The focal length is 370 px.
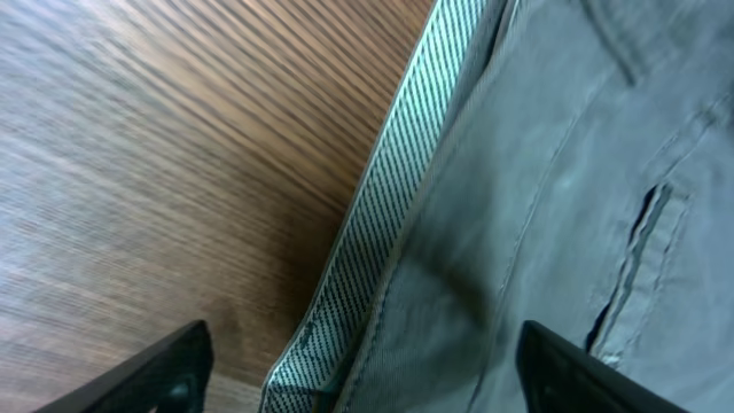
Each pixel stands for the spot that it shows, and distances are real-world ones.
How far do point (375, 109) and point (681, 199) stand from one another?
0.163 m

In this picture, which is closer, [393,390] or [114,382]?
[114,382]

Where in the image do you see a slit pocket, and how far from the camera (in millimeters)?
(642, 230), 174 millimeters

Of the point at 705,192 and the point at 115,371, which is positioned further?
the point at 705,192

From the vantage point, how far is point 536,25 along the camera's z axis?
0.408ft

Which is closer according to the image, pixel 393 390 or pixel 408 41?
pixel 408 41

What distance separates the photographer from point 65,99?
8.7cm

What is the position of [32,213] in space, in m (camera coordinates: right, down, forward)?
(-0.084, 0.002, 0.092)

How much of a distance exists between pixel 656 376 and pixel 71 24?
0.993ft

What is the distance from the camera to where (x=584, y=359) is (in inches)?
2.81

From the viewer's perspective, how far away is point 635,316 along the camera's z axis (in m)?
0.191

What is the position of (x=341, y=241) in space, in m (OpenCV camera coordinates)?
(-0.009, 0.011, 0.122)

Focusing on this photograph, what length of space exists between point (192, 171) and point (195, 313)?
0.044 m

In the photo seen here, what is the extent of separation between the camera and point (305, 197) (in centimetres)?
11.4

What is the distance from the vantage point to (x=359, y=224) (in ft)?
0.402

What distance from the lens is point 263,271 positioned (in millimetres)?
116

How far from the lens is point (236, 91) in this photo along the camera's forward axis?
9.9cm

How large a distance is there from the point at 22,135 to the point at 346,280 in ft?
0.308

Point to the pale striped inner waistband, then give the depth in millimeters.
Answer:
[390,196], 123 millimeters
